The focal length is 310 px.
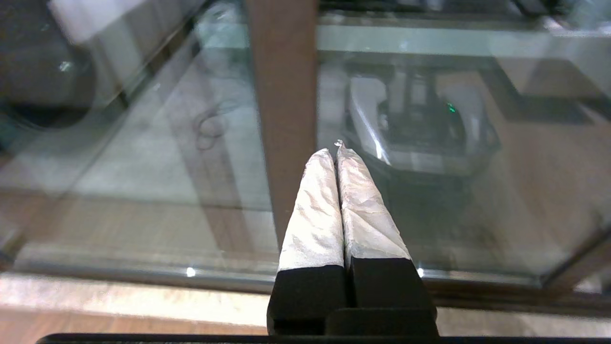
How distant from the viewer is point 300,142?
26.7 centimetres

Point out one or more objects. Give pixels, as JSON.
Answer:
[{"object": "plain brown stile", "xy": [284, 96]}]
